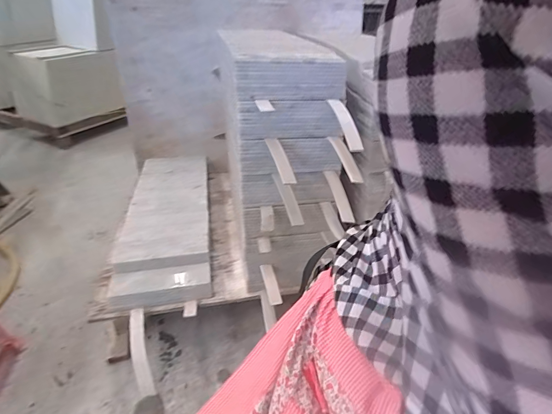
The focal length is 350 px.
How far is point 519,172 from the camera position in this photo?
0.230 ft

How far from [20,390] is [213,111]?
140.2 cm

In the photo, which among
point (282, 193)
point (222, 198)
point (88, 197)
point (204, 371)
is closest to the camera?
point (282, 193)

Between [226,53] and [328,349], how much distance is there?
1717mm

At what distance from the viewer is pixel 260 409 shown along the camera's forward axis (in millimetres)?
339

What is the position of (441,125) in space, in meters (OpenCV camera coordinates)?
(0.040, -0.019, 0.081)

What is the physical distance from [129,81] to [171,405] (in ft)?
4.538

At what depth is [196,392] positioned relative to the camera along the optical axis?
1163 millimetres

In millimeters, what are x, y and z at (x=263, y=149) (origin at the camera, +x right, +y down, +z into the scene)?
(-33, -164, 1008)

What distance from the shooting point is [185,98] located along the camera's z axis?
1835 millimetres

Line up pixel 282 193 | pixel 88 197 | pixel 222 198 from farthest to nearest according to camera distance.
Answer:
pixel 88 197 → pixel 222 198 → pixel 282 193

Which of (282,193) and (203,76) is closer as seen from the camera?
(282,193)

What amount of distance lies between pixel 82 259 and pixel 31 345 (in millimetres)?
463

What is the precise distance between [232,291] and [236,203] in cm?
57.4

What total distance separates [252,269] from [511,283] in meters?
1.106

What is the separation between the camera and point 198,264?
1231 mm

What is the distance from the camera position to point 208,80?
182.1 cm

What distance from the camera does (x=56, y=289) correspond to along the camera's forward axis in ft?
5.104

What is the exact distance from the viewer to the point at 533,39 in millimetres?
67

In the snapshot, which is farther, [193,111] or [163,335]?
[193,111]

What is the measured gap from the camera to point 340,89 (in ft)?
3.211

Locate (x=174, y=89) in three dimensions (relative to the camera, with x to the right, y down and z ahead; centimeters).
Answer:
(-50.3, -58.4, 178.2)

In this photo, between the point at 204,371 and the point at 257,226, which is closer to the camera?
the point at 257,226
